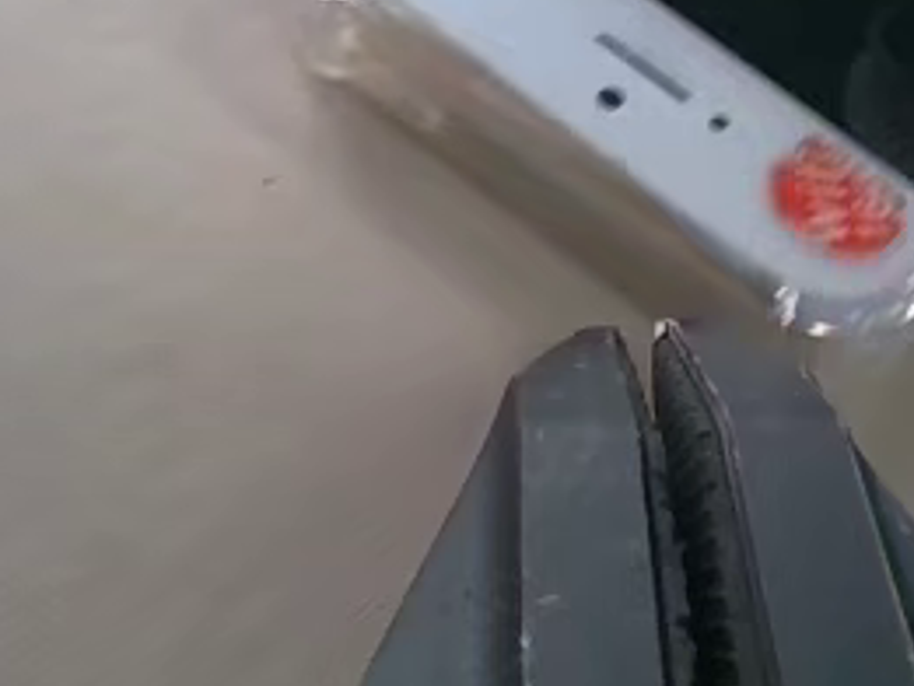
> I'm curious how wide the round red sticker is.
The round red sticker: about 0.4 inches.
> Find the distance between the round red sticker and the camera.
The depth is 4.5 inches.
